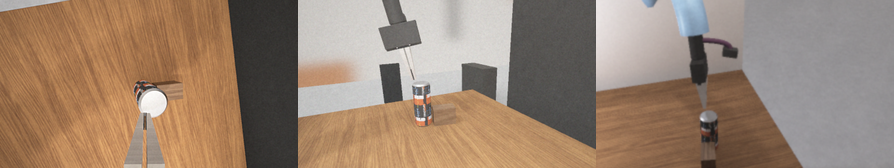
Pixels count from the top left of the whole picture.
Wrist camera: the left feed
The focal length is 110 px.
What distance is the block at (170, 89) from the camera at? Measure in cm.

around 27.6 cm

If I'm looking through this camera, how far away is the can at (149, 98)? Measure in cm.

around 18.1 cm

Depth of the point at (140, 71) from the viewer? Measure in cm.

around 30.6 cm

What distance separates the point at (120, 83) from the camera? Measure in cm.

around 29.9 cm

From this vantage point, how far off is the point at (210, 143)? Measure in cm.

around 39.9 cm

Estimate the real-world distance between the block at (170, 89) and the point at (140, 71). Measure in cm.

around 9.8 cm

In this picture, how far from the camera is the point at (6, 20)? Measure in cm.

around 22.9 cm

